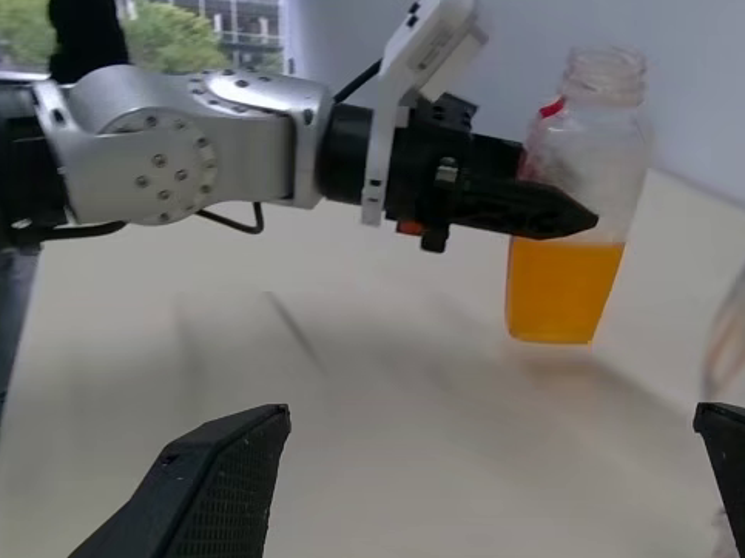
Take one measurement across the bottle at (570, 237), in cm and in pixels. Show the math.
Actual span ≈ 16.6 cm
Edges: (549, 342), (608, 49)
Span in the image = sqrt((608 - 549)^2 + (342 - 49)^2) = 299 px
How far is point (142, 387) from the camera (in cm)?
32.0
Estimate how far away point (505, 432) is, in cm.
32.1
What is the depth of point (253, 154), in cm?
30.2
